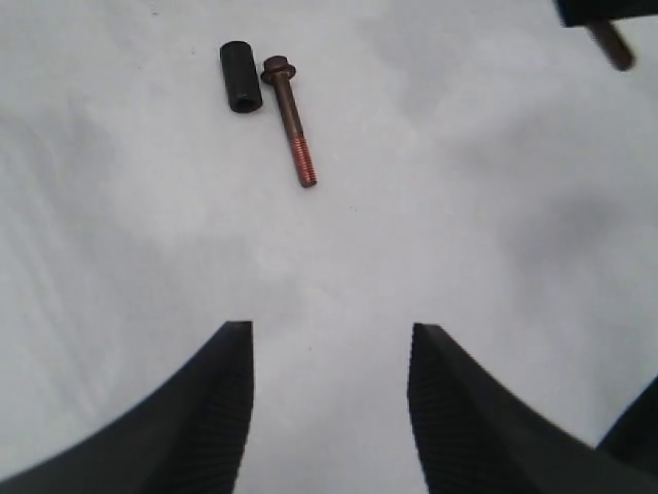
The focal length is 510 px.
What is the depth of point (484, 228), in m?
0.342
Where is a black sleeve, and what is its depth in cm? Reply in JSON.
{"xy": [242, 75], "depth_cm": 27.5}
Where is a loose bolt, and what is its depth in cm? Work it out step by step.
Position in the image: (290, 122)
Edge pixels: (275, 56), (300, 184)
Apparent size = sqrt((300 - 275)^2 + (184 - 56)^2) = 130 px
Physical size ≈ 7.7 cm
Depth = focal length * physical size / apparent size = 510 * 7.7 / 130 = 30.2 cm
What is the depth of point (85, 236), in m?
0.226
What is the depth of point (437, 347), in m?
0.102
